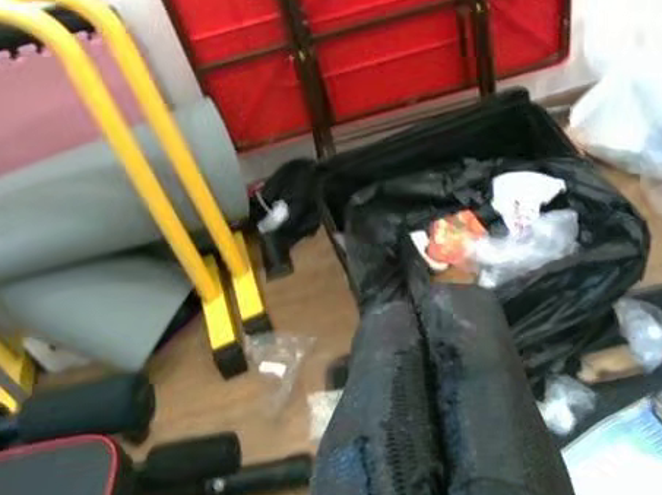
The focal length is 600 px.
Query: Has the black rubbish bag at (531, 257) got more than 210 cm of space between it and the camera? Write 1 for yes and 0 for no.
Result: 0
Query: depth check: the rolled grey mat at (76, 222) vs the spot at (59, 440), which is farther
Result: rolled grey mat at (76, 222)
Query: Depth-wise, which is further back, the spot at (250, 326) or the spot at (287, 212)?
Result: spot at (287, 212)
